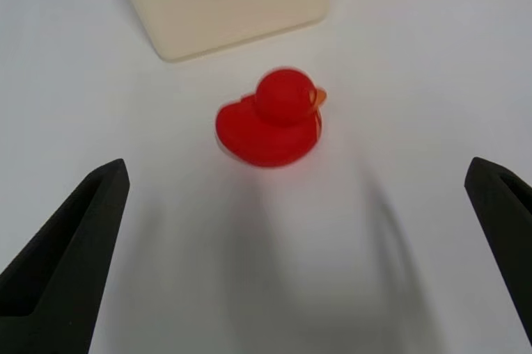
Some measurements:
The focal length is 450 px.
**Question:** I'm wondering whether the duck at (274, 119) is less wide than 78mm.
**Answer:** Yep.

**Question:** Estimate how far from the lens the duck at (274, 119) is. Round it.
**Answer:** 21cm.

